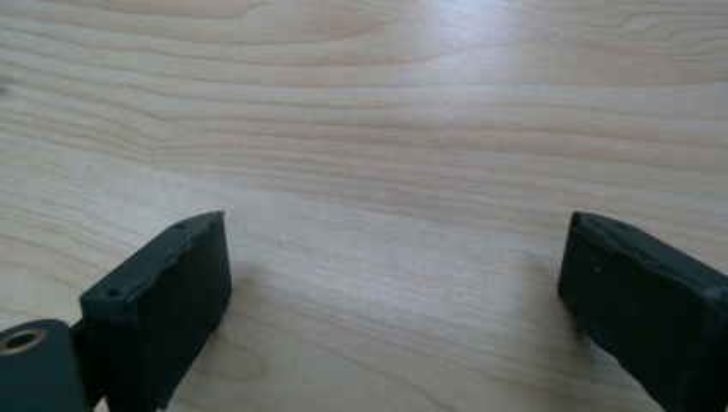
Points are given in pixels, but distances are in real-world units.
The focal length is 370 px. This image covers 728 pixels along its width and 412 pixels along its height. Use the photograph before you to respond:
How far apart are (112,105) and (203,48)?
0.126 feet

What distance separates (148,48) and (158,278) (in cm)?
11.7

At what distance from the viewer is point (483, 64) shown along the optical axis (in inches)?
5.43

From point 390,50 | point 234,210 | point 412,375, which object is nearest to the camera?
point 412,375

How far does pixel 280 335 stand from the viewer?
0.305 ft

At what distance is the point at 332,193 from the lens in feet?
0.368

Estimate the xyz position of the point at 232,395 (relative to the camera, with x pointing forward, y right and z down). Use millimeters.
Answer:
(87, -30, 44)

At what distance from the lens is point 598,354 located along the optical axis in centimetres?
9.1

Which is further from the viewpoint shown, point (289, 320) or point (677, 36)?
point (677, 36)

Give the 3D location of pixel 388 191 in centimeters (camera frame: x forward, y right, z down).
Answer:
(11.3, 0.8, -0.5)

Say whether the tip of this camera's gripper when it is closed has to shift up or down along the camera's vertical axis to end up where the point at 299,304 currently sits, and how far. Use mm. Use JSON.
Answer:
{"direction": "down", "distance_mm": 17}

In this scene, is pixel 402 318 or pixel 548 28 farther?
pixel 548 28

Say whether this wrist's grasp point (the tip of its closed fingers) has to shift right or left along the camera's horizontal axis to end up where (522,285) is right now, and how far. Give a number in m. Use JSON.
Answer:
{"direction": "right", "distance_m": 0.034}

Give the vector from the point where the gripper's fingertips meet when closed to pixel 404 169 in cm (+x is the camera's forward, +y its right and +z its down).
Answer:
(0.4, 0.4, -2.0)

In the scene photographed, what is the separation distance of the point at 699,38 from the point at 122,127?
0.217m

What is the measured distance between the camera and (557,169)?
0.383 ft

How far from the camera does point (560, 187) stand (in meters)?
0.113

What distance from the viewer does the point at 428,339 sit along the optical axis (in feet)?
0.304

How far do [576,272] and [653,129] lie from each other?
77mm

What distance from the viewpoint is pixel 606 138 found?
123mm

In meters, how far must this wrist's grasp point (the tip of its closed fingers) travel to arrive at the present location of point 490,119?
0.053

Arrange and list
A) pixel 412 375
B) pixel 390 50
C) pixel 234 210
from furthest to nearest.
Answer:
pixel 390 50 → pixel 234 210 → pixel 412 375

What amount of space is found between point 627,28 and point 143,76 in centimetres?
18.8

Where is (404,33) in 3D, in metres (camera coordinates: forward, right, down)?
(0.146, 0.017, -0.068)

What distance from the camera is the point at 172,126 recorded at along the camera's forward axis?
124 mm

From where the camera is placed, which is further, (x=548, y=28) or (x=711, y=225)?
(x=548, y=28)

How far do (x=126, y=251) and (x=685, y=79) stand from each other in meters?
0.196
